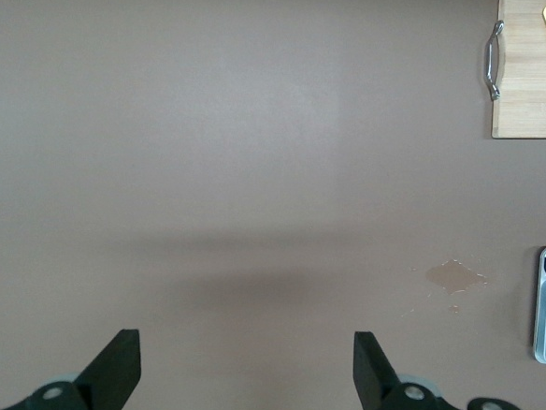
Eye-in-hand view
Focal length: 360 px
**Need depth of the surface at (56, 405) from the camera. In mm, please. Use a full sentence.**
Relative to the camera, the surface at (56, 405) sits at a depth of 98mm.

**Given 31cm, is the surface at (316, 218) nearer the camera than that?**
No.

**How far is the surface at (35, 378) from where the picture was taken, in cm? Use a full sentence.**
From the viewpoint of this photo, the surface at (35, 378) is 59.3cm away.

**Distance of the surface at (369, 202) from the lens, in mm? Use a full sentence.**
The distance from the camera to the surface at (369, 202) is 584mm.

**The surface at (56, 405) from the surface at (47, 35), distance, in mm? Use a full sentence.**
The real-world distance between the surface at (56, 405) and the surface at (47, 35) is approximately 596mm.

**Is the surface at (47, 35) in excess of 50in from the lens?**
No.

